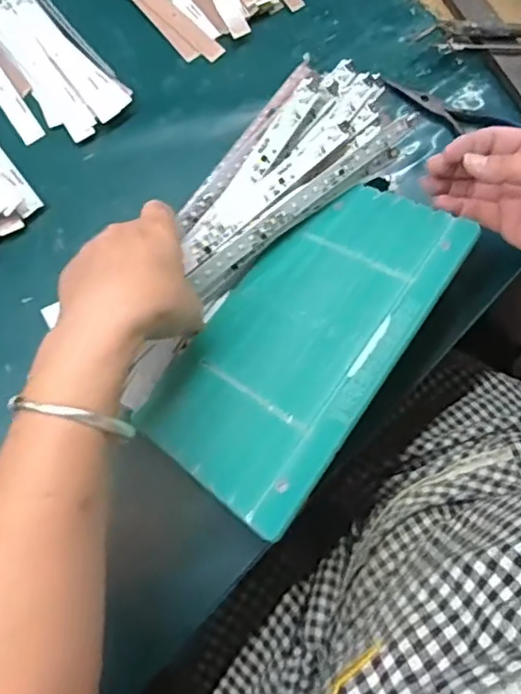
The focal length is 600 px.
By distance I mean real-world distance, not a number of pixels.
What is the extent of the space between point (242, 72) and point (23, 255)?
0.793ft

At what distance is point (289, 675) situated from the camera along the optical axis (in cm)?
49.0

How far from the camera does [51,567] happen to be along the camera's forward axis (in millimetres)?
305

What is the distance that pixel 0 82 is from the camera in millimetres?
510

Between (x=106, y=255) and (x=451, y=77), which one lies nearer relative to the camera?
(x=106, y=255)

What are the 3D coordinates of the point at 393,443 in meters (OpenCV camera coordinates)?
(0.117, 0.080, 0.531)

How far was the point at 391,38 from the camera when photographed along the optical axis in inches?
19.91

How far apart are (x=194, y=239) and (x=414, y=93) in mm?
239

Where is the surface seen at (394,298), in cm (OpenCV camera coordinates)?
(9.0, -3.4, 38.8)

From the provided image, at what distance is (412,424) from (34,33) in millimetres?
471

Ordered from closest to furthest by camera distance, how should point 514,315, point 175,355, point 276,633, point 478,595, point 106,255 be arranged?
point 478,595 → point 106,255 → point 175,355 → point 276,633 → point 514,315

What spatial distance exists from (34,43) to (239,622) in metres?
0.503

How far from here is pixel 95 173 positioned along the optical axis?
0.491 meters

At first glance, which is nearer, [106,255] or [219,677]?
[106,255]

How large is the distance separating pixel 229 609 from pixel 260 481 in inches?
7.57

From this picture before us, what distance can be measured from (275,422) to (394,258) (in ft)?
0.444

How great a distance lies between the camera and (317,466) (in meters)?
0.366

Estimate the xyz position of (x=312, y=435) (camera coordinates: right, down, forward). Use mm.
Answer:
(33, 50, 375)

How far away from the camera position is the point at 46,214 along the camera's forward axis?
1.596ft

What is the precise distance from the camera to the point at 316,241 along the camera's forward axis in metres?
0.438

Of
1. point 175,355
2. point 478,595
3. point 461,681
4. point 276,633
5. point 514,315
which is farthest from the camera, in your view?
point 514,315

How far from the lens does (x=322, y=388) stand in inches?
15.18

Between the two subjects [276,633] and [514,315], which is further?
[514,315]
